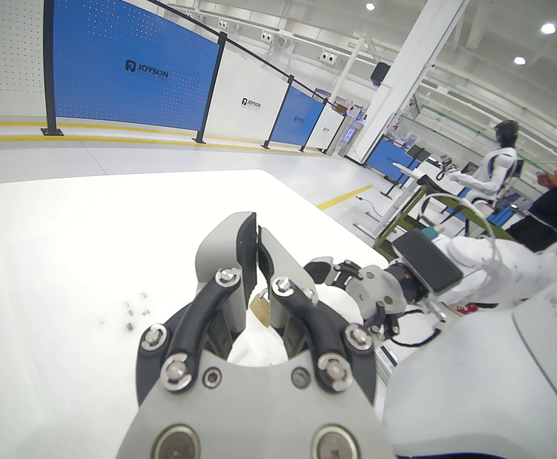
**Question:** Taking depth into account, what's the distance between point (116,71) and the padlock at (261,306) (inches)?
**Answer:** 88 inches

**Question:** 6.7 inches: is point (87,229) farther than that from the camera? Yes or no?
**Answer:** Yes

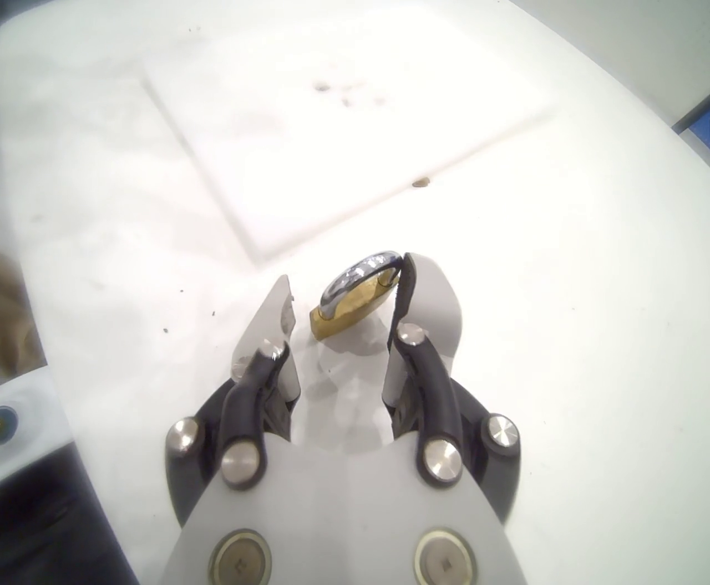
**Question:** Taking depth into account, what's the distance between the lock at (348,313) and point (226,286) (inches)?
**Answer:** 3 inches

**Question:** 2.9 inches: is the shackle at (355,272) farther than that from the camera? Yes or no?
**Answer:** Yes

